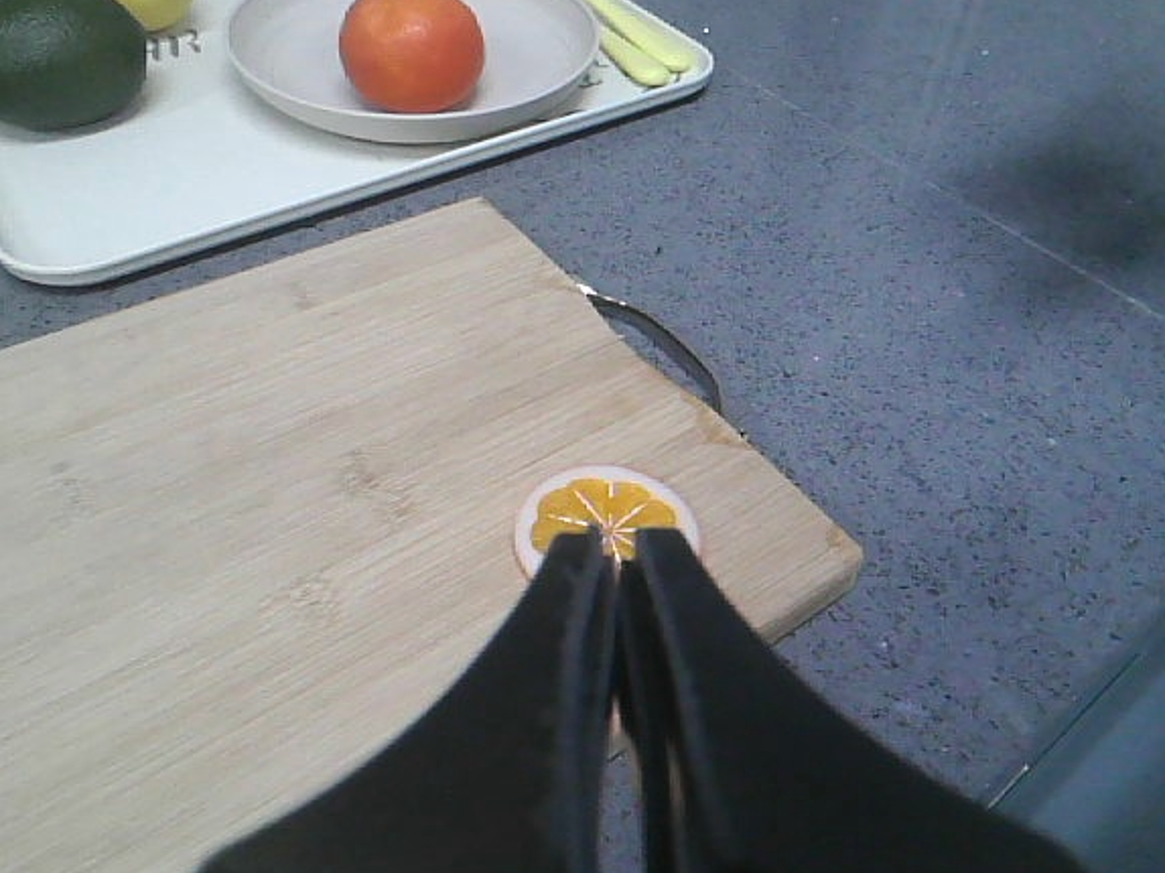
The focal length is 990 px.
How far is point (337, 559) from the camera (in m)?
0.304
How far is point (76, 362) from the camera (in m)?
0.359
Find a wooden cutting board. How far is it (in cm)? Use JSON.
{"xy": [246, 486], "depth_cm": 32.3}
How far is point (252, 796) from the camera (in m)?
0.253
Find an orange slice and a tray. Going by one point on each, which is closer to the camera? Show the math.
Orange slice: at (618, 500), depth ≈ 32.0 cm
Tray: at (206, 167), depth ≈ 47.6 cm
Comparison: 32.0 < 47.6
Closer: orange slice
